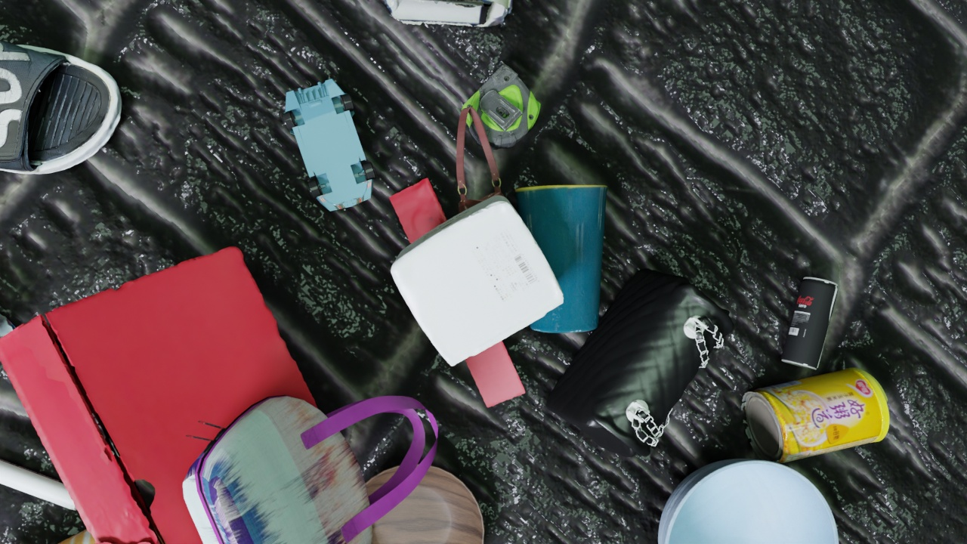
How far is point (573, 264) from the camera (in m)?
0.55
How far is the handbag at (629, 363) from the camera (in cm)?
57.2
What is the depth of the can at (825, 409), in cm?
61.7
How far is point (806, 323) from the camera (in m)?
0.62
